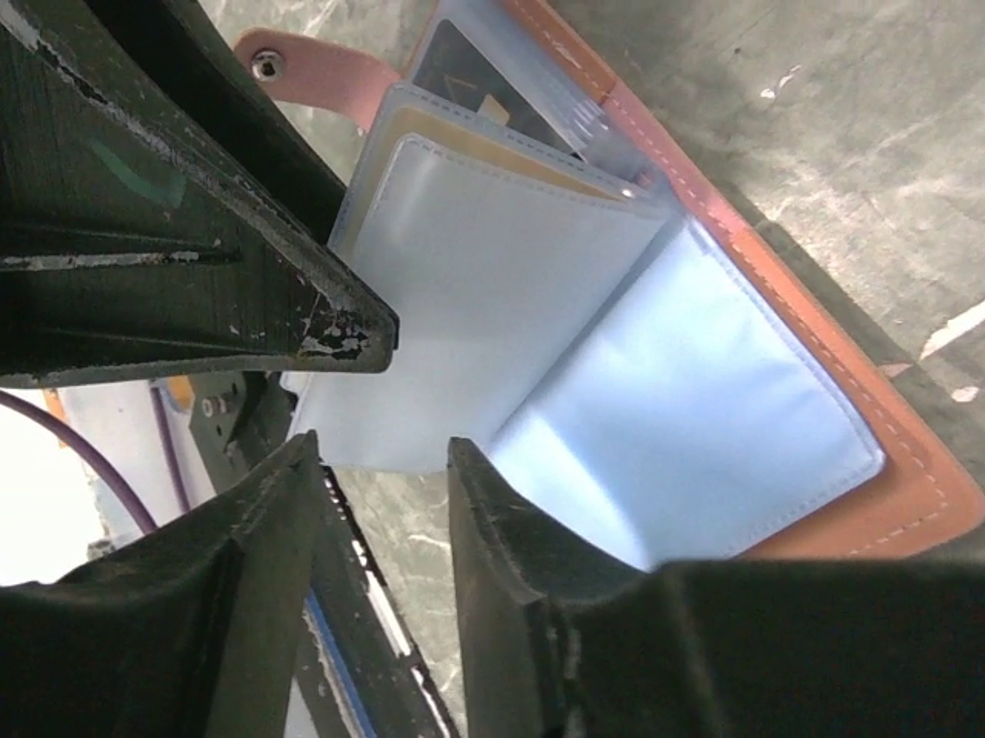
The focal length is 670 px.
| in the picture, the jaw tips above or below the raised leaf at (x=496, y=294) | below |
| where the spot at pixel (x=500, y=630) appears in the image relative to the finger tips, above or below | below |
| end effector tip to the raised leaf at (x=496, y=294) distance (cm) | 4.3 |
